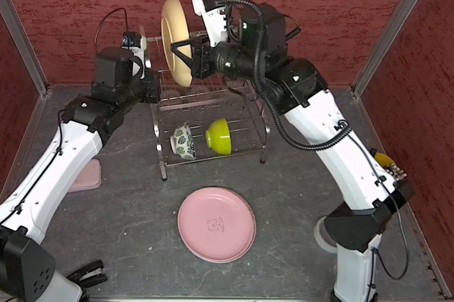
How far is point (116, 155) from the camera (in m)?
1.044
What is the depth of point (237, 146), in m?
1.078
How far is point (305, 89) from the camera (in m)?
0.497
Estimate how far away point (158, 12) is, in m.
1.015
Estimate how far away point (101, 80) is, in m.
0.571
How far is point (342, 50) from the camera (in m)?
1.145
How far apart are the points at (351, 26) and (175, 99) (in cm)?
66.1
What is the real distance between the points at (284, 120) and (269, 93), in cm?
67.9
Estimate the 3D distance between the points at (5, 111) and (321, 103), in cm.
93.0
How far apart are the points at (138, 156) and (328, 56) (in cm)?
74.3
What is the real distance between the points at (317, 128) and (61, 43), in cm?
92.6
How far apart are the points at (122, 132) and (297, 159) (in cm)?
57.3
